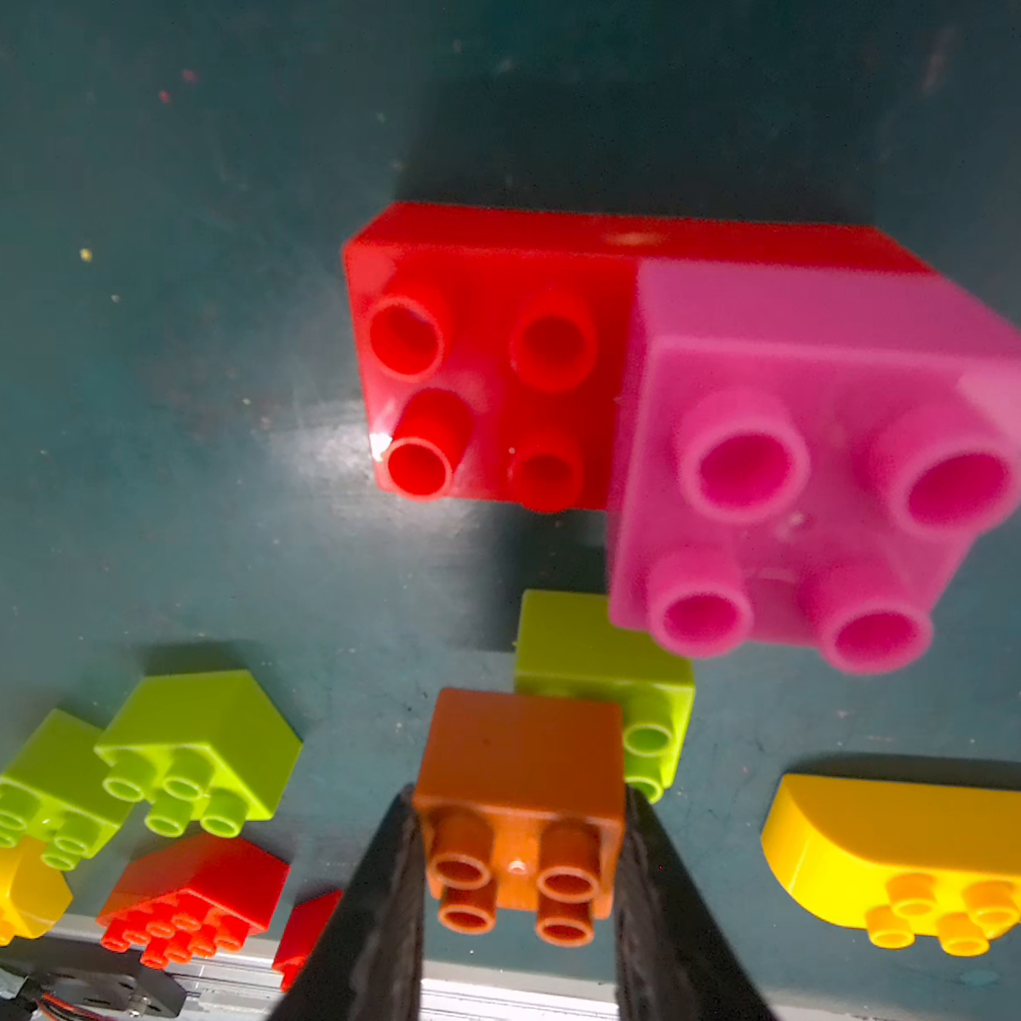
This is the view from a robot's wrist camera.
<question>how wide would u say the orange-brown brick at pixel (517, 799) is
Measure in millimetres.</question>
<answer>30 mm</answer>
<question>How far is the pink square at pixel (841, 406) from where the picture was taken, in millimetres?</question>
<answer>47 mm</answer>
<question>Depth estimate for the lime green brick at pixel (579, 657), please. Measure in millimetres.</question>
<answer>99 mm</answer>
